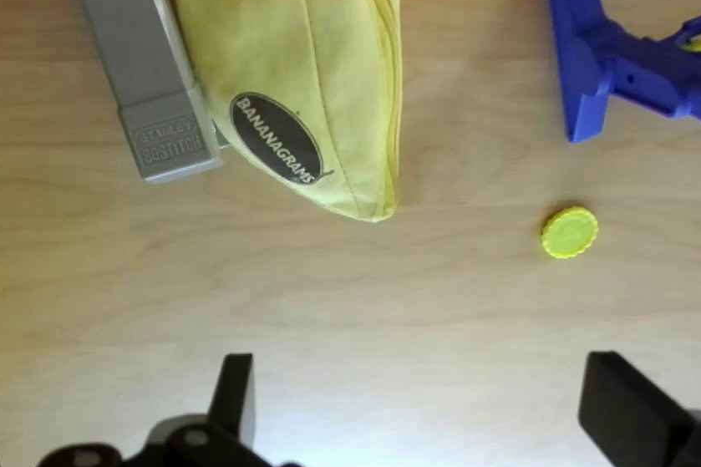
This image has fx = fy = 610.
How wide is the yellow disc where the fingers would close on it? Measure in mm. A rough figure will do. About 34 mm across.
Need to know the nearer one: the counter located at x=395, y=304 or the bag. the bag
